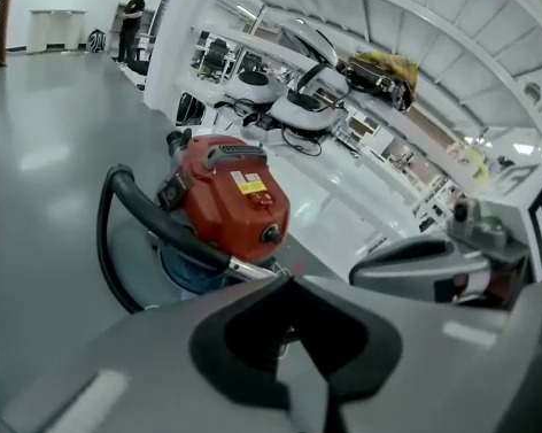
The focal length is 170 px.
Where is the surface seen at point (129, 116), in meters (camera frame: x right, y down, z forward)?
(-1.037, -0.669, 0.935)

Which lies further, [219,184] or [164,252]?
[164,252]

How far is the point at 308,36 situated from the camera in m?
0.64

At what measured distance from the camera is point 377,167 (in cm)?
114.3

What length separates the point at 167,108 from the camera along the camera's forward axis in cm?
111.8

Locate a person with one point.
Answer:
(130, 17)

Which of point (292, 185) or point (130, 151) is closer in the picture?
point (130, 151)

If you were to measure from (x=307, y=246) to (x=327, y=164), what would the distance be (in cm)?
52.0

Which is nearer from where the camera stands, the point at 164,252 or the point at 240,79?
the point at 164,252

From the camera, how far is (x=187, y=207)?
303 mm

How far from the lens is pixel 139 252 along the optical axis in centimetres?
53.5

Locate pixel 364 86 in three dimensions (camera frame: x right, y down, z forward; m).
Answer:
(0.323, -0.445, 0.449)

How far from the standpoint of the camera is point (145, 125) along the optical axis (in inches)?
37.25

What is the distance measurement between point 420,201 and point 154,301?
154.6 cm

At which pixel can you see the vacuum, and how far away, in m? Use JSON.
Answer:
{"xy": [230, 201], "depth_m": 0.289}

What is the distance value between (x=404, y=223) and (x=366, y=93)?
0.67 m

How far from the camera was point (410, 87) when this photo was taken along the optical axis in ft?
1.40

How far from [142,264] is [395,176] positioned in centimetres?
160.9

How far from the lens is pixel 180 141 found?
353mm
